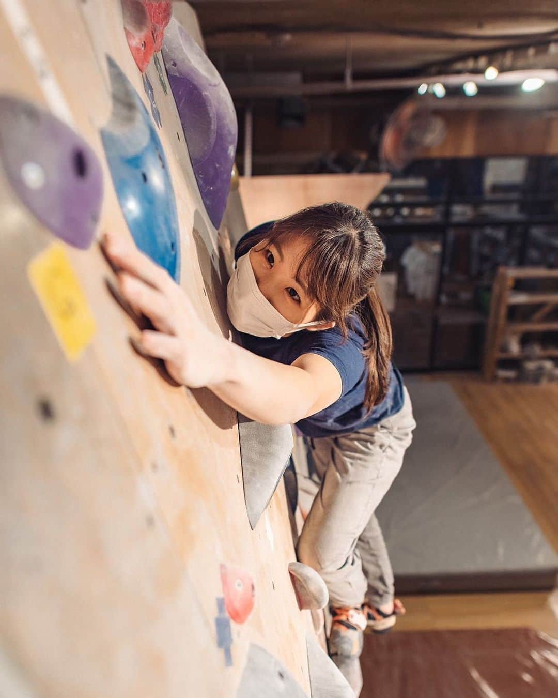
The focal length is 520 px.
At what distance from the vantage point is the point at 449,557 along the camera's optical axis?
7.16 ft

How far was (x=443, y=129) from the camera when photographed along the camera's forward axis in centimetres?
390

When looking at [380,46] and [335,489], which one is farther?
[380,46]

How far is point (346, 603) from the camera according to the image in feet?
4.23

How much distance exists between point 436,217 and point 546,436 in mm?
1865

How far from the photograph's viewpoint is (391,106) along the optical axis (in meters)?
3.99

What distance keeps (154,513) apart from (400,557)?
6.58ft

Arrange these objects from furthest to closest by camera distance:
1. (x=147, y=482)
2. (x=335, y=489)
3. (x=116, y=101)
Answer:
(x=335, y=489)
(x=116, y=101)
(x=147, y=482)

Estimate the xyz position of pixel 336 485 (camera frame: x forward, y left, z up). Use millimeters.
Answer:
(1192, -131, -310)

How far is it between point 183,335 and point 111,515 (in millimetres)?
161

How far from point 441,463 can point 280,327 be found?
7.37ft

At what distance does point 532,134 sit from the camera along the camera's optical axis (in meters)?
4.16

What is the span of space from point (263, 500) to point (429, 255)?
388 centimetres

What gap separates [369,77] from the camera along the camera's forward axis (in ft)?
13.0

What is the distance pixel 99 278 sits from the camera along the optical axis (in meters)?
0.40

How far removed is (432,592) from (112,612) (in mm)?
2157

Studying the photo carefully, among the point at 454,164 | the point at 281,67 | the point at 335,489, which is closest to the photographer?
the point at 335,489

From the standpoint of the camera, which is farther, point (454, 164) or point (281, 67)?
point (454, 164)

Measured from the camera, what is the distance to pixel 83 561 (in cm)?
34

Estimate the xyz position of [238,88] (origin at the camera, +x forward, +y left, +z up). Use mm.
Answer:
(3023, 234, 1505)

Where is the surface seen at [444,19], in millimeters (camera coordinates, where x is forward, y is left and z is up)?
(1772, -559, 1115)

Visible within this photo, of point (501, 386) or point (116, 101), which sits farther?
point (501, 386)

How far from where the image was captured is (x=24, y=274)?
317 millimetres
